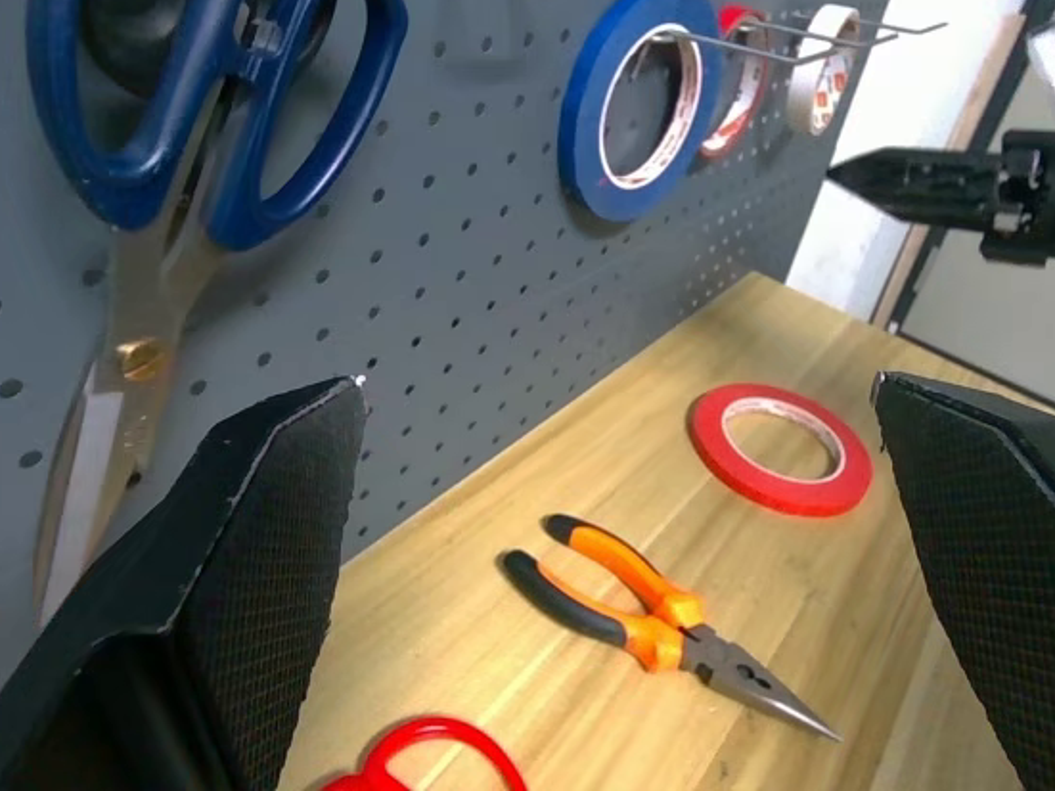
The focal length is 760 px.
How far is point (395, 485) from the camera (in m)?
0.37
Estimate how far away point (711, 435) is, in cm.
45.3
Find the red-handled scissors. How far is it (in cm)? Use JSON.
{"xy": [427, 728], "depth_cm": 28.6}
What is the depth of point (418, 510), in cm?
37.6
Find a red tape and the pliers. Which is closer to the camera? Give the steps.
Red tape: pixel (831, 495), depth ≈ 43.1 cm
Pliers: pixel (671, 638), depth ≈ 32.9 cm
Depths: 32.9 < 43.1
Closer to the camera: pliers
